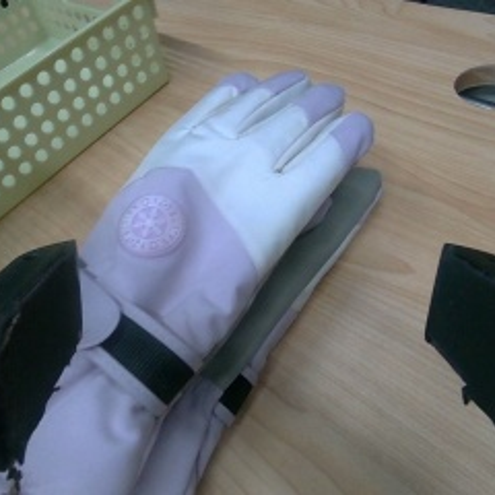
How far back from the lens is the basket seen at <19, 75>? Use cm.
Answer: Maybe 28.5cm.
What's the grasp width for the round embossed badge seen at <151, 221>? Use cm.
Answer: That'd be about 2.8cm.
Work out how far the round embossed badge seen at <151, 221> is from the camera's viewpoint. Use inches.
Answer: Roughly 7.6in.
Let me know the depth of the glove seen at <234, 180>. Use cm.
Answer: The depth is 20.4cm.
